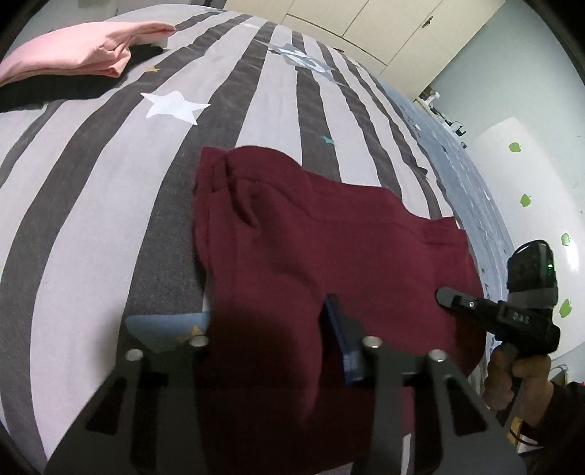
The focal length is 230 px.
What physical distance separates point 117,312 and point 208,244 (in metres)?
0.07

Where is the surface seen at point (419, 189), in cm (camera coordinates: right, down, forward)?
(21.4, -8.0, 31.5)

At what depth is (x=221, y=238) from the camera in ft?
0.41

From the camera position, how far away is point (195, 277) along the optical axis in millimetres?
122

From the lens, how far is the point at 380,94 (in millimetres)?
541

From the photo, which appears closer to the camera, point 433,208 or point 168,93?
point 168,93

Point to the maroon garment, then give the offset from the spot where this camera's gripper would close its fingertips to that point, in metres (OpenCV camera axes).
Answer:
(329, 255), offset (0.029, -0.023, 0.019)

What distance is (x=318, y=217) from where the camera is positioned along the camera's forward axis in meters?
0.16

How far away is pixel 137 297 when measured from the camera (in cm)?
10.3

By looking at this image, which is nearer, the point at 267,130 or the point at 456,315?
the point at 456,315

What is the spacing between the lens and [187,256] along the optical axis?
4.98 inches

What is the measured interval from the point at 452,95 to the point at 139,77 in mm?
2226

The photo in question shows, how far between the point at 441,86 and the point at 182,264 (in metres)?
2.46

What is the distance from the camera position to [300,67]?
0.37 m

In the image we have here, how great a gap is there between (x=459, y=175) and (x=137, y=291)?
0.82 metres

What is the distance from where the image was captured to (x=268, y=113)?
0.23 m

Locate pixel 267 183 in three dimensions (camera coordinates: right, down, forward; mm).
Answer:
(-13, -37, 147)

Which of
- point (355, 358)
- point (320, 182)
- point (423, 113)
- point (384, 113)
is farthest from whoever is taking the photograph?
point (423, 113)
